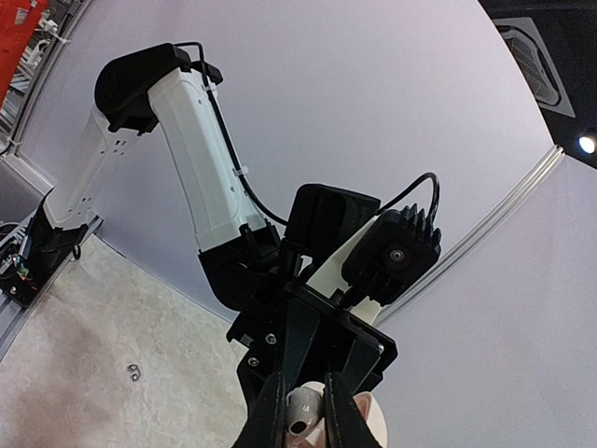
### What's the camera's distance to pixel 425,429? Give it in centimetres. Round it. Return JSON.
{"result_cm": 55}

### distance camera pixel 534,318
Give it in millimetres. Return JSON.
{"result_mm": 513}

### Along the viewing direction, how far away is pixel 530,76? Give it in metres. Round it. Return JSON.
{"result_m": 2.05}

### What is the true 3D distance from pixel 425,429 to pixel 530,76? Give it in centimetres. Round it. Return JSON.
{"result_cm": 287}

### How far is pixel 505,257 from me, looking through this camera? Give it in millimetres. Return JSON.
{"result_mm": 659}

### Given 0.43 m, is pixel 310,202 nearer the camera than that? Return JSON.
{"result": true}

